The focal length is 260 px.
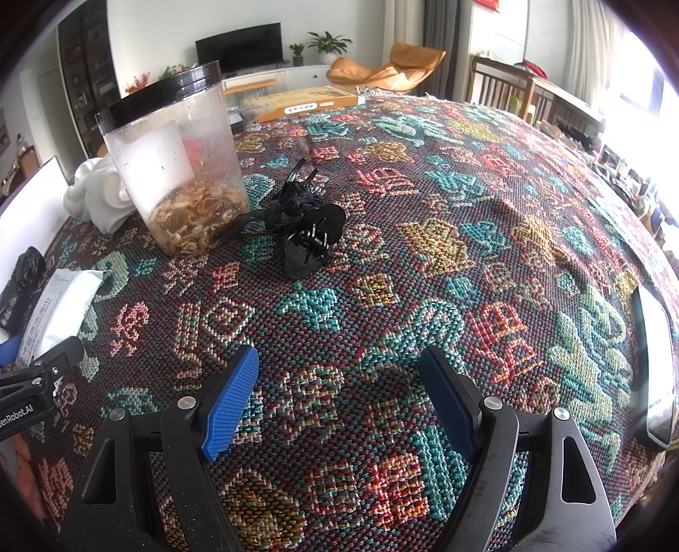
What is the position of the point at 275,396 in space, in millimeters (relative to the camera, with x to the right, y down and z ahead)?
(-28, 54, 113)

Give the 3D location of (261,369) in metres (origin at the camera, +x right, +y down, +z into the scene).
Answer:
(-0.037, 0.044, 0.122)

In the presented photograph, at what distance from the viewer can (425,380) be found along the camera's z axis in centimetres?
10.6

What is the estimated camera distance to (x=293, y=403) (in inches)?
4.39

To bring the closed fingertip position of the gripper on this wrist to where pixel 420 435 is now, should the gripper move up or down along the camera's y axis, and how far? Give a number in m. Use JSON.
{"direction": "down", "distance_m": 0.033}

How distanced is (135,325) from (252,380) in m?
0.10

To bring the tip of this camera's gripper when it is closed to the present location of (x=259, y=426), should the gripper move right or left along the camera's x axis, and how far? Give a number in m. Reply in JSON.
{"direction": "left", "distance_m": 0.036}

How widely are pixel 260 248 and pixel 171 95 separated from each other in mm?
117

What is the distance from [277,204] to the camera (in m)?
0.17

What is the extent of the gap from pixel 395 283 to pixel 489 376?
0.08 m

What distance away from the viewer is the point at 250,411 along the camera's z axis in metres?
0.11

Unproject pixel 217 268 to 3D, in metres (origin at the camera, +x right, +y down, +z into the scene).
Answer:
(-0.079, -0.009, 0.164)

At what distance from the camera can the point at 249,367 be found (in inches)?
4.12

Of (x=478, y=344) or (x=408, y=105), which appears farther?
(x=408, y=105)

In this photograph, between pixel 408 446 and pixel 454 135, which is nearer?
pixel 408 446

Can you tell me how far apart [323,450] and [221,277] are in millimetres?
119

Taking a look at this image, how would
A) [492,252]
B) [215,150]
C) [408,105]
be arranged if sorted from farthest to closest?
1. [408,105]
2. [492,252]
3. [215,150]

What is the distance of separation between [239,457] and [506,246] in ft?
0.71

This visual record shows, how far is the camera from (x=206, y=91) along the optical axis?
109mm

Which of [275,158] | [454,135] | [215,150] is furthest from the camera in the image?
[454,135]

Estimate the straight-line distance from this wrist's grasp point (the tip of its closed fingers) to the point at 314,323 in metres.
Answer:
0.02

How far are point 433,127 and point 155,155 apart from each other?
1.183 ft

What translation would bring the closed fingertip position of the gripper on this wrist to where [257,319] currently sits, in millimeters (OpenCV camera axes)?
(-44, -15, 9)

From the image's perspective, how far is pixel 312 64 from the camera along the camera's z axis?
2.04 meters

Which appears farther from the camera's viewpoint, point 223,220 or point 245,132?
point 245,132

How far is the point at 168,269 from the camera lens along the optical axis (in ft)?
0.55

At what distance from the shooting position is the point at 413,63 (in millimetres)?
1544
